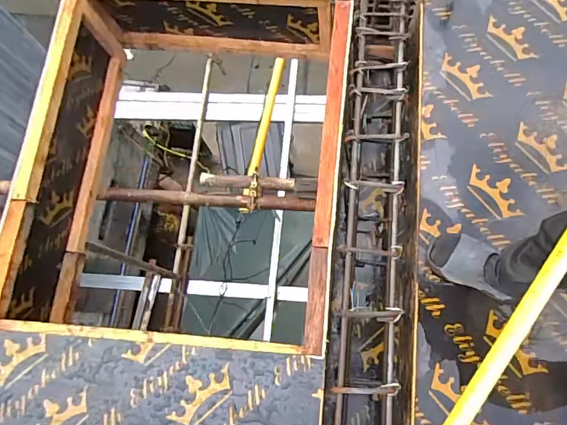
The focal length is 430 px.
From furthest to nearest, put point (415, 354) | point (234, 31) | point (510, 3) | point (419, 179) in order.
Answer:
point (234, 31), point (510, 3), point (419, 179), point (415, 354)

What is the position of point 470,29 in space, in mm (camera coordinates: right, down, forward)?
(528, -514, 1164)

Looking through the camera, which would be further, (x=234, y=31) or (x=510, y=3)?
(x=234, y=31)

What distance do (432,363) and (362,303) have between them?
13.06 inches

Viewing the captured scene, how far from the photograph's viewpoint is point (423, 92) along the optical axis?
3.682ft

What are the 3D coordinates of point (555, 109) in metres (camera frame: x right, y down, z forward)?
(0.723, -0.274, 1.068)

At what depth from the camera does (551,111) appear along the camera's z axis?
106.9cm

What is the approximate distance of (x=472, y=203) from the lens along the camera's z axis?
3.380ft

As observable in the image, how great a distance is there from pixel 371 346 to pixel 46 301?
96.0 cm

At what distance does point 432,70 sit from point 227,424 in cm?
103.0

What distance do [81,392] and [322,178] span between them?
76.3 centimetres

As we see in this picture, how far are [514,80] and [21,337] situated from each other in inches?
55.69

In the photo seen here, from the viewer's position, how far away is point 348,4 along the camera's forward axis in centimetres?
126.3

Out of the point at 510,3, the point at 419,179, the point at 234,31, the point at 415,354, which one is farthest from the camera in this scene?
the point at 234,31

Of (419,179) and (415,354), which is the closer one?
(415,354)

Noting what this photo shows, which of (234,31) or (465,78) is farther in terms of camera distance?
(234,31)

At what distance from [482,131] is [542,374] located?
0.610 meters

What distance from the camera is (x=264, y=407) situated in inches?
37.96

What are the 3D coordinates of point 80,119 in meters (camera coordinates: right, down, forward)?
(-0.668, -0.308, 1.523)

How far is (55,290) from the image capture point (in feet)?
4.493

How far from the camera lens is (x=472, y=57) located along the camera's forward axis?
1.130 m

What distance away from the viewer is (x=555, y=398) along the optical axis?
2.921ft

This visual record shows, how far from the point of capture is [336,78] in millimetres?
1173
